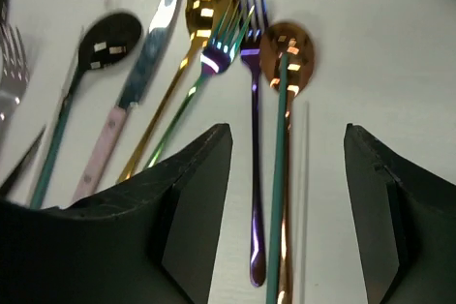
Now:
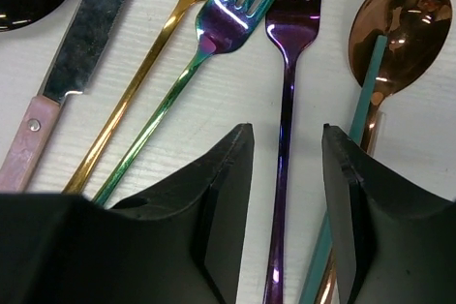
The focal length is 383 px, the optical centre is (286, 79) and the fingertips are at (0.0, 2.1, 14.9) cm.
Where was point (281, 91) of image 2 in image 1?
[251, 99]
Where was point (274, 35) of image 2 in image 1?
[244, 60]
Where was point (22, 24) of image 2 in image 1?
[109, 65]
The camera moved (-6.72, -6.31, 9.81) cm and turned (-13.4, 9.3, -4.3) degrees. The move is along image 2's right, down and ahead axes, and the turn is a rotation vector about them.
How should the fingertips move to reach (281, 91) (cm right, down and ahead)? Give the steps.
Match in image 1: (251, 99)
Lens distortion: small
With the camera's turn undone = (251, 99) rotated by (13.4, -9.3, 4.3) degrees = (187, 3)
Disparity in x = 187 - 281 = -94 px
Pixels from centre = 187 - 286 = -99 px
Depth = (focal length * move right - pixels from centre * move ahead) / disparity = (383 * (-6.72) - (-99) * 9.81) / (-94) = (-2573.76 - (-971.19)) / (-94) = -1602.57 / (-94) = 17.0 cm
Right of the camera = (x - centre x) * depth / focal length = (281 - 286) * 17.0 / 383 = -0.2 cm
Down from the camera = (y - centre y) * depth / focal length = (91 - 79) * 17.0 / 383 = 0.5 cm
Offset = (right, down, depth) - fingertips = (-0.2, 0.5, 17.0) - (0.0, 2.1, 14.9) = (-0.2, -1.6, 2.1) cm
Between the fingers? no
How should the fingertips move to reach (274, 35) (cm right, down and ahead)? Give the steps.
Match in image 1: (244, 60)
Lens distortion: small
With the camera's turn undone = (244, 60) rotated by (13.4, -9.3, 4.3) degrees = (181, -41)
Disparity in x = 181 - 274 = -93 px
Pixels from centre = 181 - 286 = -105 px
Depth = (focal length * move right - pixels from centre * move ahead) / disparity = (383 * (-6.72) - (-105) * 9.81) / (-93) = (-2573.76 - (-1030.05)) / (-93) = -1543.71 / (-93) = 16.6 cm
Right of the camera = (x - centre x) * depth / focal length = (274 - 286) * 16.6 / 383 = -0.5 cm
Down from the camera = (y - centre y) * depth / focal length = (35 - 79) * 16.6 / 383 = -1.9 cm
Offset = (right, down, depth) - fingertips = (-0.5, -1.9, 16.6) - (0.0, 2.1, 14.9) = (-0.5, -4.0, 1.7) cm
Between the fingers? no
